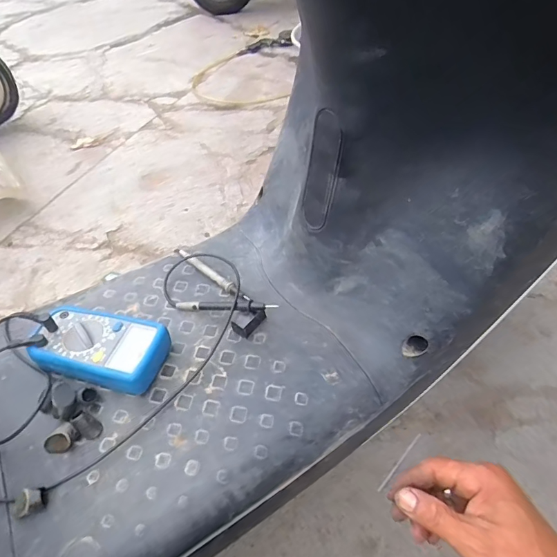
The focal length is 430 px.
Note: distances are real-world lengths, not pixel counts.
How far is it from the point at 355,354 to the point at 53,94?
62.90 inches

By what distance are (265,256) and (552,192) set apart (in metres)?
0.307

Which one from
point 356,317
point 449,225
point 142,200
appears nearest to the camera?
point 449,225

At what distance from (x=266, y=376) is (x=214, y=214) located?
741 mm

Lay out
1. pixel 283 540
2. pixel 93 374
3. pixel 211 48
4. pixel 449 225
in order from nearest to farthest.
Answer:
pixel 449 225, pixel 93 374, pixel 283 540, pixel 211 48

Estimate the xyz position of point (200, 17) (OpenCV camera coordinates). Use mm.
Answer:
(-344, -1145, 1869)

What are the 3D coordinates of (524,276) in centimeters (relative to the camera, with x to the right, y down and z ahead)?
(21.4, -0.2, 37.2)

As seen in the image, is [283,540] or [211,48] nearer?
[283,540]

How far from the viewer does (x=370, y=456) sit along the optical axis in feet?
2.286

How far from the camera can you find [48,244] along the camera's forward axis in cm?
105.3

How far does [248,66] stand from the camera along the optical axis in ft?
5.170

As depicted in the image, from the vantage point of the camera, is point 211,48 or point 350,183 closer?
point 350,183

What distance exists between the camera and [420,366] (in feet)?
1.385

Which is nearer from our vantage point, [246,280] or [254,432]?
[254,432]

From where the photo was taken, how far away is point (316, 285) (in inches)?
18.34

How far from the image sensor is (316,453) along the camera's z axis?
0.401m

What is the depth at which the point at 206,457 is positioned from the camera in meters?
0.381

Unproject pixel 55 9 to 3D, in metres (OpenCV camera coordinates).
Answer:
(-1.045, -1.262, 1.996)

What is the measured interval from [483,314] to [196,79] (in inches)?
56.10

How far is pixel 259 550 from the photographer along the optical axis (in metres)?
0.620

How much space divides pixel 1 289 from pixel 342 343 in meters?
0.879

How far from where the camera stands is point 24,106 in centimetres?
150.0

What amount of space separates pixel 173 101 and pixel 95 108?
267 mm
